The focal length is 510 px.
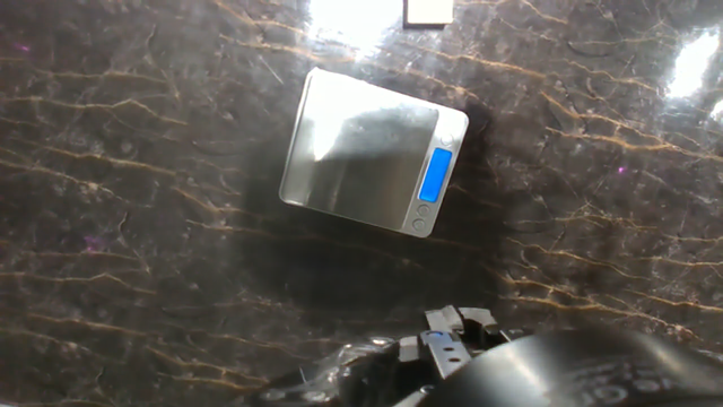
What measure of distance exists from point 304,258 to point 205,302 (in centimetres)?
9.4

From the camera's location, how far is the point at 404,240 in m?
0.426

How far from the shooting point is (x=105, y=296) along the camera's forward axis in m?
0.431

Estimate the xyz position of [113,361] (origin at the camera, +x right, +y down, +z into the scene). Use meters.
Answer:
(-0.223, 0.135, 0.449)

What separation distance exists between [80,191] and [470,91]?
314mm

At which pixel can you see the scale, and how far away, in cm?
[373,152], 39.9 cm

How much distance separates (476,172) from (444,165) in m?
0.028

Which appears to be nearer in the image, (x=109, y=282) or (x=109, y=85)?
(x=109, y=85)

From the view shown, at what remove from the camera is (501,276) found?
438 millimetres

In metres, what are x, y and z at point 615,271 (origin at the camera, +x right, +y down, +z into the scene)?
(0.211, 0.056, 0.441)

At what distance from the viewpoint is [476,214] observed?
422 millimetres

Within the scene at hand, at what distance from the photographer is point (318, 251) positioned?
0.426 meters

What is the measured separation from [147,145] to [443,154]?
230 mm

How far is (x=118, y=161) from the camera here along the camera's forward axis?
0.399 m

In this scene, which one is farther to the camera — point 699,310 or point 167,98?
point 699,310

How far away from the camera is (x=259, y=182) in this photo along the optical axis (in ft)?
1.336

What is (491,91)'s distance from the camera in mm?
394

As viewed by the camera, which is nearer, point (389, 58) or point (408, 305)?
point (389, 58)
